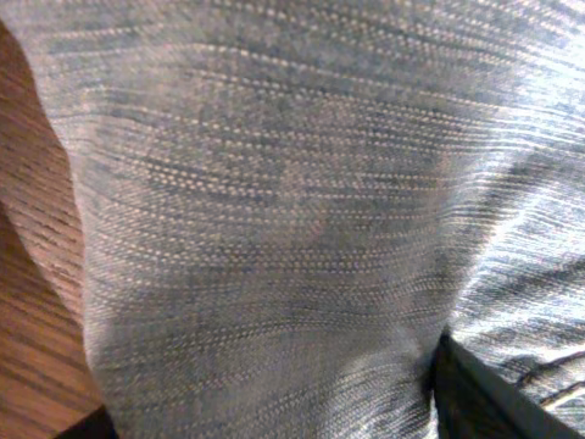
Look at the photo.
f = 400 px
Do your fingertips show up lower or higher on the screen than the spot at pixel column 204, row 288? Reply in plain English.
In the image, the fingertips appear lower than the spot at pixel column 204, row 288.

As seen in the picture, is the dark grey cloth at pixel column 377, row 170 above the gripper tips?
Yes.

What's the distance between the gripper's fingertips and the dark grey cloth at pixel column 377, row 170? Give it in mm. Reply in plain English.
From the fingertips, the distance to the dark grey cloth at pixel column 377, row 170 comes to 49 mm.

